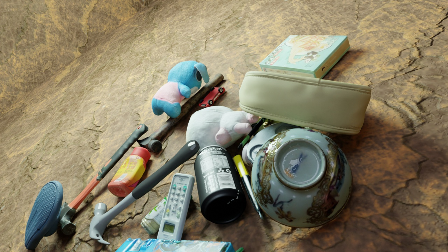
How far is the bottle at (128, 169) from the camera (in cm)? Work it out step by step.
Edge pixels: (146, 149), (115, 195)
Actual size ≈ 14.0 cm
Size in the image = √((146 - 115)² + (195 - 149)²) = 55 px
Focal length ≈ 320 px
Depth = focal length · actual size / size in the image = 320 · 14.0 / 55 = 81.5 cm
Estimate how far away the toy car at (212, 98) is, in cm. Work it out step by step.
Edge pixels: (201, 107), (222, 87)
Actual size ≈ 8.2 cm
Size in the image = √((222 - 201)² + (107 - 87)²) = 29 px
Depth = focal length · actual size / size in the image = 320 · 8.2 / 29 = 90.5 cm
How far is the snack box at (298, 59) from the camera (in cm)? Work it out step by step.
Edge pixels: (259, 64), (349, 44)
Actual size ≈ 24.5 cm
Size in the image = √((349 - 259)² + (64 - 44)²) = 92 px
Depth = focal length · actual size / size in the image = 320 · 24.5 / 92 = 85.2 cm
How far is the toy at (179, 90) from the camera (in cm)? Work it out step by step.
Edge pixels: (201, 63), (154, 114)
Actual size ≈ 20.5 cm
Size in the image = √((201 - 154)² + (114 - 63)²) = 69 px
Depth = focal length · actual size / size in the image = 320 · 20.5 / 69 = 95.1 cm
